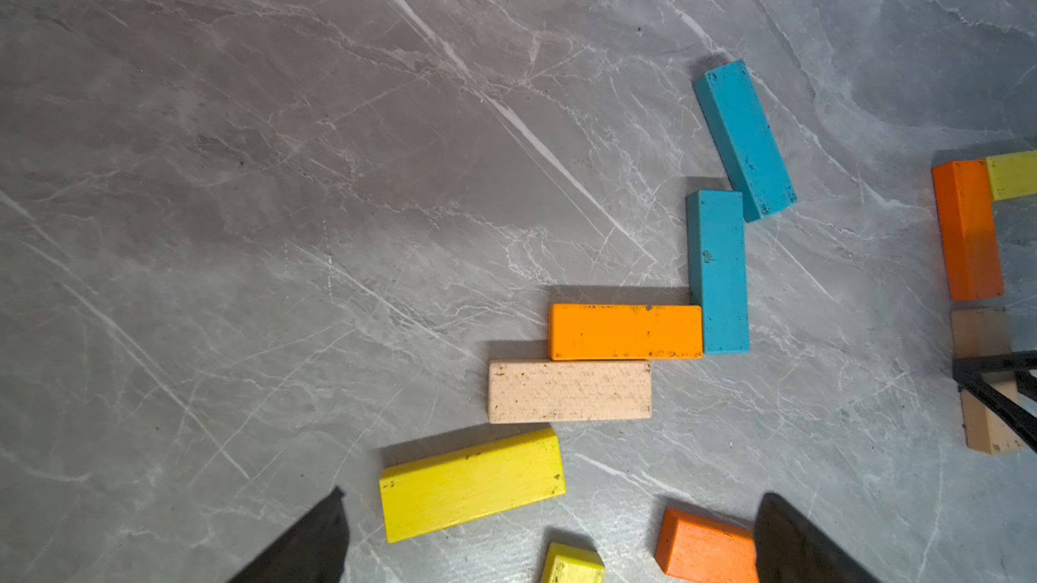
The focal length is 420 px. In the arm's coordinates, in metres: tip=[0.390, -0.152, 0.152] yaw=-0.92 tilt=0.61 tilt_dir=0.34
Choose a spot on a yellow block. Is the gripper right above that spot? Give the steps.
Yellow block: pixel (1034, 172)
Where the gripper would land: (506, 415)
Offset right in the picture: about 0.370 m
Offset up in the picture: about 0.142 m
Picture right, in the arm's axes = (cos(yaw), sin(yaw)) = (cos(-0.92), sin(-0.92)) = (0.606, -0.796)
Picture up, in the arm's axes = (-sin(yaw), cos(yaw)) = (0.796, 0.606)
Move = offset right * picture right + offset up * picture up = 0.370 * (0.606, -0.796) + 0.142 * (0.796, 0.606) = (0.337, -0.208) m
Target = tip + move = (0.390, -0.152) + (0.337, -0.208) = (0.727, -0.360) m
Distance to move = sqrt(0.337^2 + (-0.208)^2) = 0.396 m
Lined up (within 0.02 m)? 0.396 >= 0.02, so no
